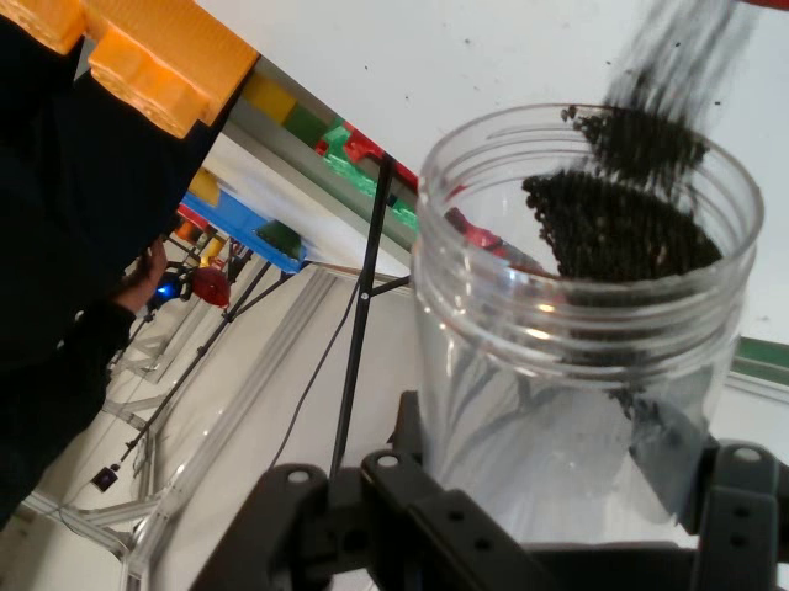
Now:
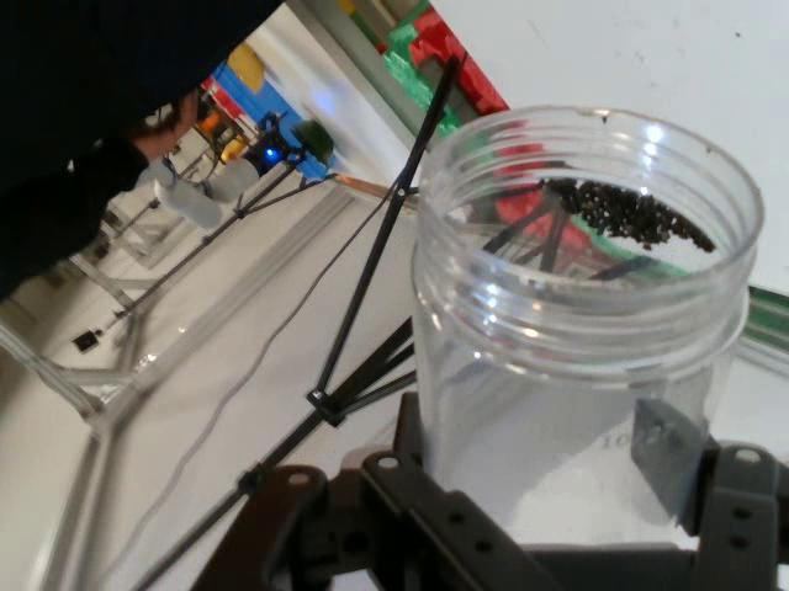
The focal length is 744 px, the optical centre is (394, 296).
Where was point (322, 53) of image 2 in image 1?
[263, 167]
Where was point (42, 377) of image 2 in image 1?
[69, 526]
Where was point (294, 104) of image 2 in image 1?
[254, 208]
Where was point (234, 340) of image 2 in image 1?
[249, 445]
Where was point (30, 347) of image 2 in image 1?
[51, 499]
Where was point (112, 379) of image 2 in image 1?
[138, 512]
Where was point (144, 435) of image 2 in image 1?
[180, 563]
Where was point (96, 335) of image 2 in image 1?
[113, 470]
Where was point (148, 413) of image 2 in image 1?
[179, 538]
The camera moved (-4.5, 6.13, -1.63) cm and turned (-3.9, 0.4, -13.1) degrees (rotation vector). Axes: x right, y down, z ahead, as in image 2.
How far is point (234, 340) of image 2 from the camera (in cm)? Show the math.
In image 1: (249, 445)
Lens distortion: small
Without the rotation = (249, 445) rotated by (3.9, -0.4, 13.1) degrees = (221, 357)
Parallax in y = 357 - 340 = 17 px
Pixels from centre = 357 - 296 = 61 px
Depth = (focal length * move down - pixels from centre * move ahead) / parallax = (744 * 6.13 - 61 * (-1.63)) / 17 = (4560.72 - (-99.43)) / 17 = 4660.15 / 17 = 274.1 cm
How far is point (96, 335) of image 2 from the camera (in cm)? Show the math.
In image 1: (113, 470)
Lens distortion: small
Without the rotation = (113, 470) rotated by (3.9, -0.4, 13.1) degrees = (84, 350)
Parallax in y = 350 - 335 = 15 px
Pixels from centre = 350 - 296 = 54 px
Depth = (focal length * move down - pixels from centre * move ahead) / parallax = (744 * 6.13 - 54 * (-1.63)) / 15 = (4560.72 - (-88.02)) / 15 = 4648.74 / 15 = 309.9 cm
